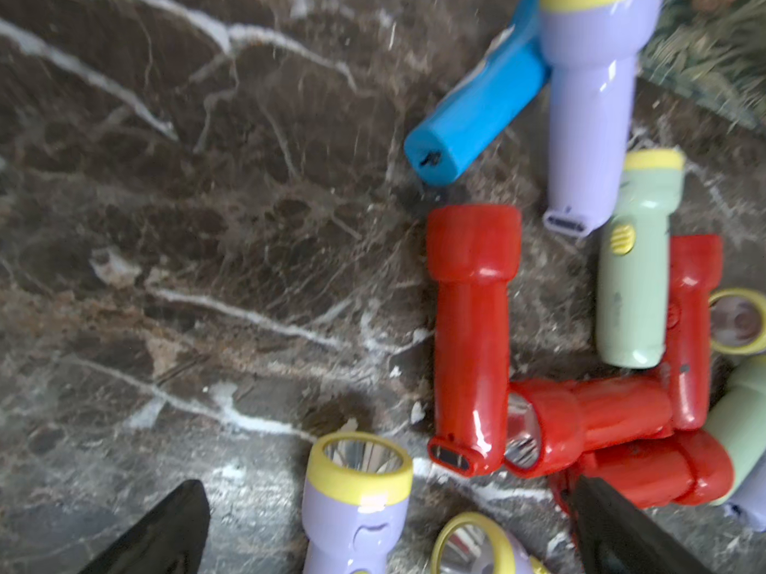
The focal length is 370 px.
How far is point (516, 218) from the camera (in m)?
0.17
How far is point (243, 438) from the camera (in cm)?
16.3
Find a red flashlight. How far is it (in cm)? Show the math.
Position in the image: (471, 234)
Opposite edges: (473, 204), (473, 475)
Size in the image = 475 - 204 = 271 px
Real size: about 11.5 cm
Depth = focal length * real size / size in the image = 370 * 11.5 / 271 = 15.7 cm
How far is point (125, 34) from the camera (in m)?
0.14
